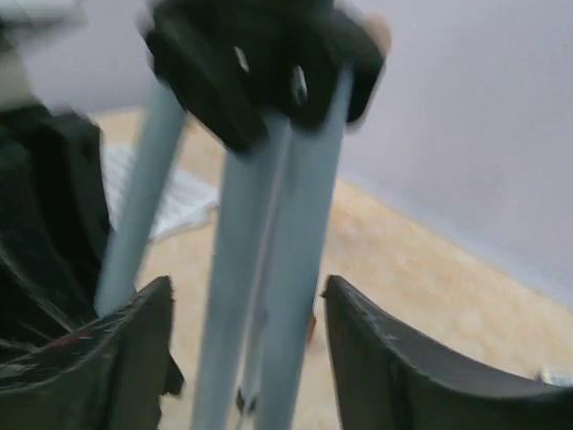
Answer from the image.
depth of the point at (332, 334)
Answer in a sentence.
The estimated depth of the point at (332, 334) from the camera is 0.138 meters.
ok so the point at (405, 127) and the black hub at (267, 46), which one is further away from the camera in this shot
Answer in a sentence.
Comparing how far the point at (405, 127) and the black hub at (267, 46) are from the camera, the farther is the point at (405, 127).
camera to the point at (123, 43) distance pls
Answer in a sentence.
Along the camera's viewing axis, the point at (123, 43) is 0.798 meters out.
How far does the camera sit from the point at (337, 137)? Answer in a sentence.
In this image, the depth of the point at (337, 137) is roughly 0.113 meters.
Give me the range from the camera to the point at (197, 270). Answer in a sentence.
From the viewpoint of this photo, the point at (197, 270) is 0.495 meters away.
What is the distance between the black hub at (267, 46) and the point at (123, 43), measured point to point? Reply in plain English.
Straight-line distance, the black hub at (267, 46) to the point at (123, 43): 0.796 meters.
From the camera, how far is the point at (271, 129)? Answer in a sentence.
The camera is separated from the point at (271, 129) by 0.119 meters.
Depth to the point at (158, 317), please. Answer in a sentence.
The point at (158, 317) has a depth from the camera of 0.120 meters.
